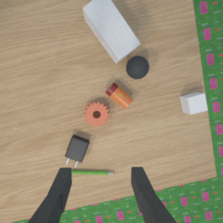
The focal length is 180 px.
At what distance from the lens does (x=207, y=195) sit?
4.223ft

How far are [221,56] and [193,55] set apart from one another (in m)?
0.983

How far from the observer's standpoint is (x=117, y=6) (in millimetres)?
332

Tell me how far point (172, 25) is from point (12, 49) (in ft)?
1.020

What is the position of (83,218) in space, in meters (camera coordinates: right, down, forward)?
(-0.201, 0.759, 1.241)

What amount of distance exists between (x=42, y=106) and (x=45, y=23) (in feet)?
0.521

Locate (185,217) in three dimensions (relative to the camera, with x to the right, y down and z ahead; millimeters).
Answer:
(537, 764, 1301)

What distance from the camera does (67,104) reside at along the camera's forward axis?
1.152ft

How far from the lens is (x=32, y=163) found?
1.191 feet

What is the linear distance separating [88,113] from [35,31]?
0.607 ft

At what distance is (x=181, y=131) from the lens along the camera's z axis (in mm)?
378

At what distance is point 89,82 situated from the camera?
348 mm

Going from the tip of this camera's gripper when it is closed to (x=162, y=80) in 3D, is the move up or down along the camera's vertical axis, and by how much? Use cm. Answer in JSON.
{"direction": "up", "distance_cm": 11.7}

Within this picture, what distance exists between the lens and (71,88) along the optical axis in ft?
1.138

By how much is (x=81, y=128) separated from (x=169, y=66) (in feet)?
0.711

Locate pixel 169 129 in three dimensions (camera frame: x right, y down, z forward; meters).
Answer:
(0.122, 0.037, 0.375)

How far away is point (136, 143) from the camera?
1.229ft

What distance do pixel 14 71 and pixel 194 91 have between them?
1.190ft

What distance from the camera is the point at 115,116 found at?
36.2 cm

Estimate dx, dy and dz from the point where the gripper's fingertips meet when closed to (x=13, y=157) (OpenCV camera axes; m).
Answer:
(-0.197, 0.042, 0.211)
